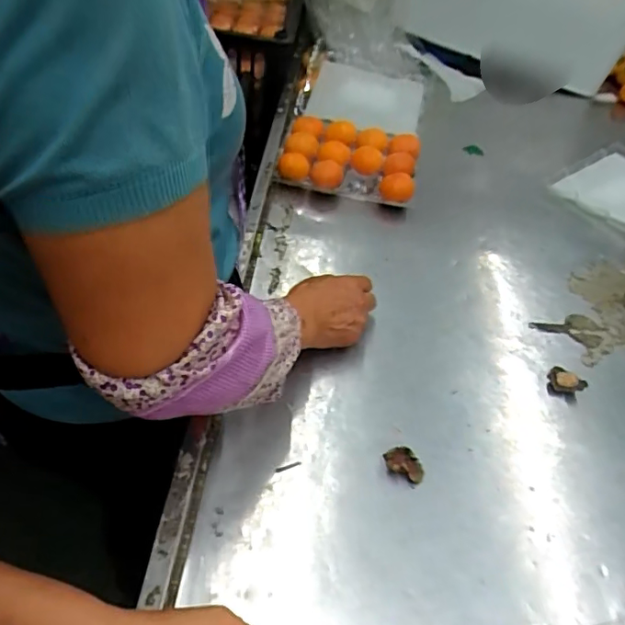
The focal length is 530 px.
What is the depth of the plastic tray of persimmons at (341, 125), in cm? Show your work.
Edges: (292, 122), (420, 152)
Physical size ~ 22.1 cm
Size in pixels = sqrt((420 - 292)**2 + (152 - 122)**2) = 131 px
Depth = focal length * physical size / size in pixels = 530 * 22.1 / 131 = 89.4 cm
